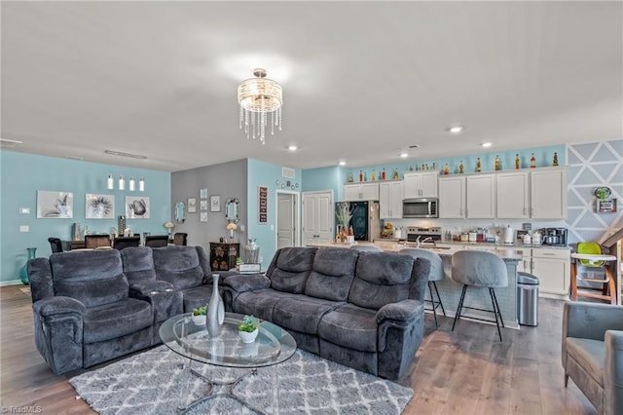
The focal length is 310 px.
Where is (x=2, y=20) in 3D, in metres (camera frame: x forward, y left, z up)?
(2.03, 2.01, 1.21)

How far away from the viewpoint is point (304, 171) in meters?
8.19

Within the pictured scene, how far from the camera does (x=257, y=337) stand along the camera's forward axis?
2.27 metres

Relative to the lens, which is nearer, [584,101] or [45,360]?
[45,360]

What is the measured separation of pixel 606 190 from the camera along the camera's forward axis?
512cm

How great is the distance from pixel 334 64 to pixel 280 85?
62cm

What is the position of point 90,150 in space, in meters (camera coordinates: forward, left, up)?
(5.85, 4.15, 1.07)

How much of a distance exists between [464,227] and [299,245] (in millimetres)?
3861

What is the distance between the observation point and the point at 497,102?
11.3 ft

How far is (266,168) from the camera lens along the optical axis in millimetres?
7125

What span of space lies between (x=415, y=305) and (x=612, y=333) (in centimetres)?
120

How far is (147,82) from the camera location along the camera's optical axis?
2.95m

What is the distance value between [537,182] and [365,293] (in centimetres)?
425

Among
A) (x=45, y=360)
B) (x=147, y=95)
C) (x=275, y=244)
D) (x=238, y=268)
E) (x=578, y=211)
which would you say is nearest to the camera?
(x=45, y=360)

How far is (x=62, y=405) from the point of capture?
7.06ft

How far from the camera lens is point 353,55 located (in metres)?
2.47

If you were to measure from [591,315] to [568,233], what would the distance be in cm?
391

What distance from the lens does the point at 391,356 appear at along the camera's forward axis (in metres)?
2.43

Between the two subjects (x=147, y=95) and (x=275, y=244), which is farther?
(x=275, y=244)

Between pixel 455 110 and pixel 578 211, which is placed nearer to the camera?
pixel 455 110

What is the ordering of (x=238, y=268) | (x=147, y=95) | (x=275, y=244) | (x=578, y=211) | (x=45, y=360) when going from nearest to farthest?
1. (x=45, y=360)
2. (x=147, y=95)
3. (x=238, y=268)
4. (x=578, y=211)
5. (x=275, y=244)

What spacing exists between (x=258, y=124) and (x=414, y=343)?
346cm

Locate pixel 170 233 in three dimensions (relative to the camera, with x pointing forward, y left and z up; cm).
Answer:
(847, 381, -70)
